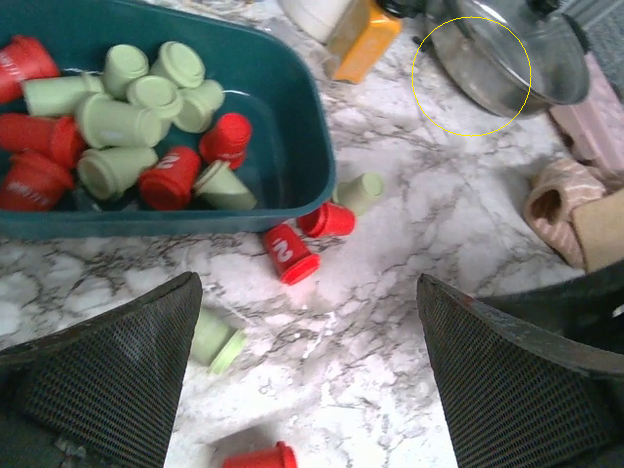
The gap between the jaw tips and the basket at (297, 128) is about 20.9 cm.
